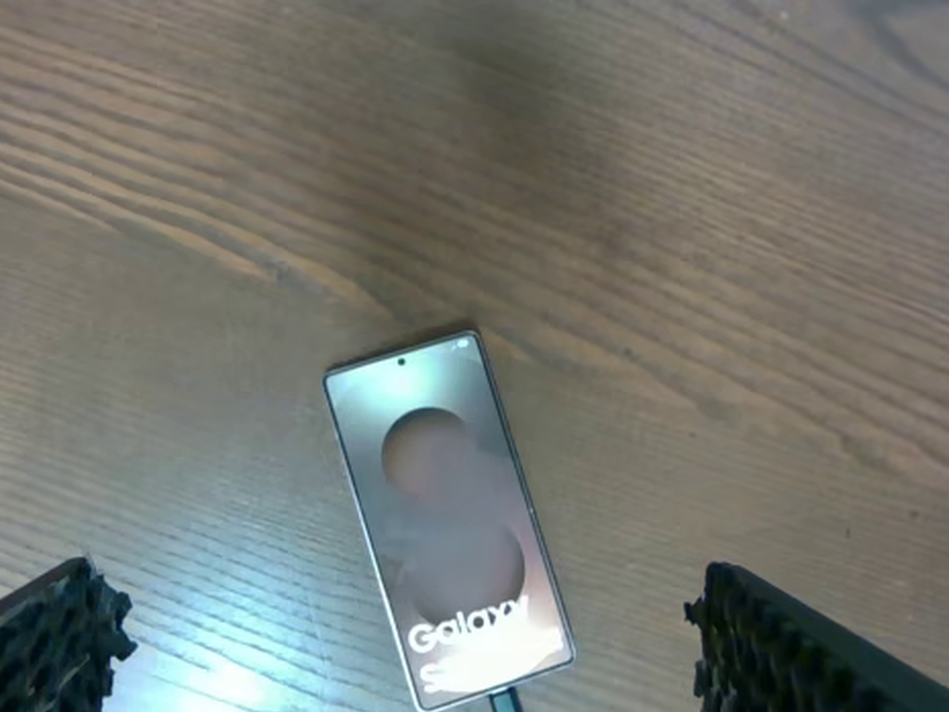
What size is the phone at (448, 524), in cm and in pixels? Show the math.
True size ≈ 16.2 cm
Edge pixels: (396, 352), (498, 687)
Size in pixels = √((498 - 396)² + (687 - 352)²) = 350 px
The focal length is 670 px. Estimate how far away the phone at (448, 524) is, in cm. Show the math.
Distance = focal length × true size / size in pixels = 670 × 16.2 / 350 = 31.0 cm
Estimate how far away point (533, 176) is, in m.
0.342
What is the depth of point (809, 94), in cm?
36.3
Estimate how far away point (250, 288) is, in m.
0.321
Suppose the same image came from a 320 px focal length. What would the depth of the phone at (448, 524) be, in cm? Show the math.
Distance = focal length × true size / size in pixels = 320 × 16.2 / 350 = 14.8 cm
